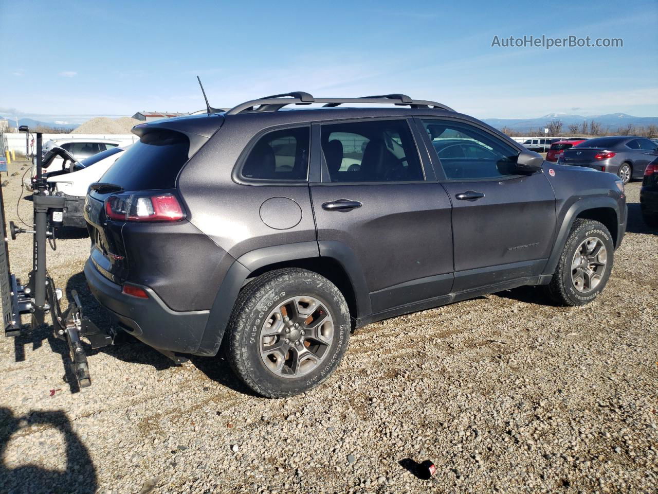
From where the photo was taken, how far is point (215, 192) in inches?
112

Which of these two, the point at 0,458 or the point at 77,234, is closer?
the point at 0,458

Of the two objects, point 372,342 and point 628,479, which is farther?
point 372,342

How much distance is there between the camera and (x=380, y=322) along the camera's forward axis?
4.51 metres

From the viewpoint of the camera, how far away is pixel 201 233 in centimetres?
276

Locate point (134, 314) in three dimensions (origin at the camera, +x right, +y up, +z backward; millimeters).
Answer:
(-1136, -395, -2814)

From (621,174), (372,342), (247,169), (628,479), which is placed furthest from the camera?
(621,174)

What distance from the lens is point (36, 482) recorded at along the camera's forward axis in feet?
7.89

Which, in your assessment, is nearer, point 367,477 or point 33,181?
point 367,477

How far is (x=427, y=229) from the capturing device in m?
3.58

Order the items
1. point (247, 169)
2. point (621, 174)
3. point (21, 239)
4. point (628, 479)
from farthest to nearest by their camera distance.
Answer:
point (621, 174)
point (21, 239)
point (247, 169)
point (628, 479)

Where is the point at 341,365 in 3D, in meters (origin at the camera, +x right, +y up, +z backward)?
(0.09, -0.89, -3.65)

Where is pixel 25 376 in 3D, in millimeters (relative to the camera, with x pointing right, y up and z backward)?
(-2171, -925, -3447)

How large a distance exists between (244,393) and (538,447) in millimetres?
1826

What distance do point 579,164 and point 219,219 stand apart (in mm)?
14842

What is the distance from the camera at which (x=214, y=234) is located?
9.17 feet

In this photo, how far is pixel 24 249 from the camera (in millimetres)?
7551

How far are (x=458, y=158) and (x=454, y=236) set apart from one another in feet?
2.33

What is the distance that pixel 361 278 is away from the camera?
3.34 m

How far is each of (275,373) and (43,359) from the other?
6.47ft

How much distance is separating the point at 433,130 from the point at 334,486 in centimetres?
271

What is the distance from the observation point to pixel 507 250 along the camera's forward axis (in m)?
4.07

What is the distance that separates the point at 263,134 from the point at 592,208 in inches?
133
